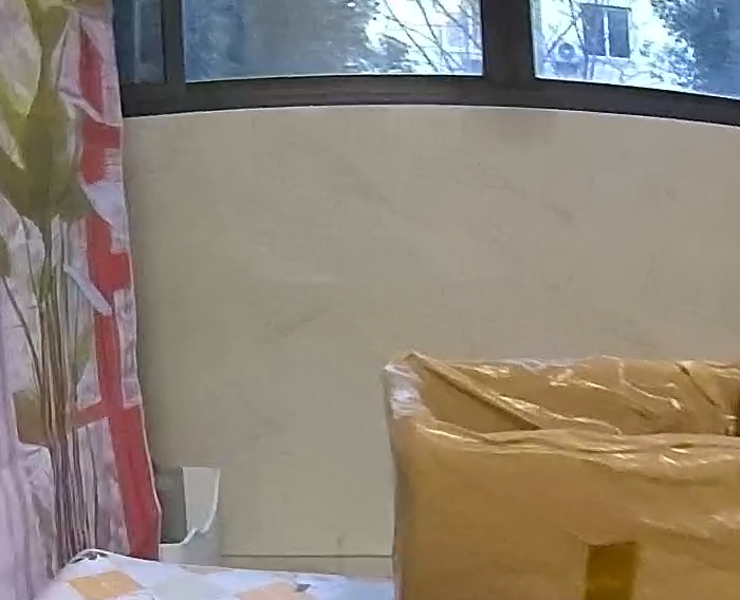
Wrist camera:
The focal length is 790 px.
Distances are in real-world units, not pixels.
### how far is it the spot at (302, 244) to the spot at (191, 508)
Just about 0.59 m.

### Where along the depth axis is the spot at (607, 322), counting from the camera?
The camera is 1.67 m from the spot at (607, 322).

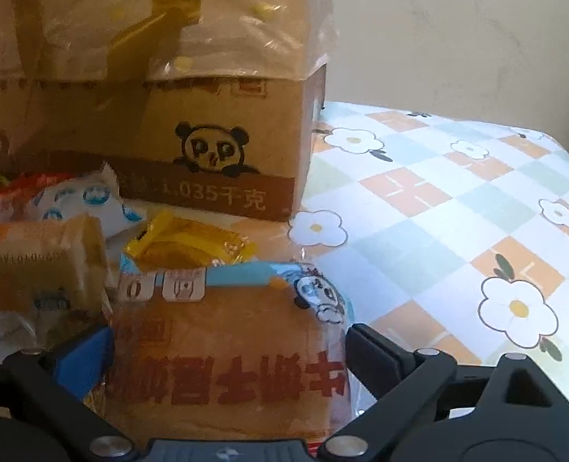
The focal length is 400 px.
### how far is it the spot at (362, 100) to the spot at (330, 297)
Just about 1.46 m.

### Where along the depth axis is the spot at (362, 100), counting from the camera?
The camera is 1.47 m from the spot at (362, 100).

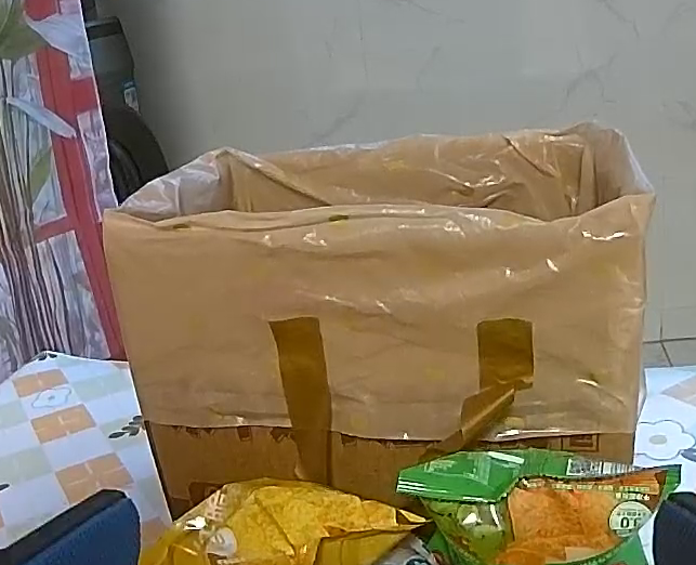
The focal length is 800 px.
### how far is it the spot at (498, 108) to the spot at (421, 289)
Just about 1.27 m.

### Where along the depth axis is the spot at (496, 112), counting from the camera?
The camera is 1.60 m from the spot at (496, 112).

